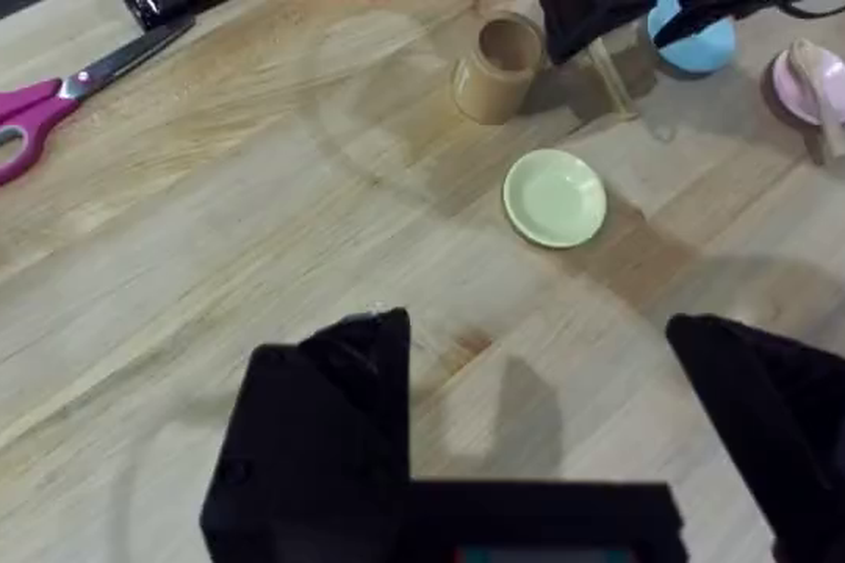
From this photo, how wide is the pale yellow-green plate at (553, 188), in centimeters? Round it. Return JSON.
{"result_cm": 8}
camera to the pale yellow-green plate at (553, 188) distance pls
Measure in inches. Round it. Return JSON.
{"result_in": 17}
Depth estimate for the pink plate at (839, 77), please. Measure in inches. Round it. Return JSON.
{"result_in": 20}
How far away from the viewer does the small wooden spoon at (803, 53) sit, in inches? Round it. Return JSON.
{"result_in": 19}
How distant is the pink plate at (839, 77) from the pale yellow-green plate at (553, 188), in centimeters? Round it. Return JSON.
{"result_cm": 29}
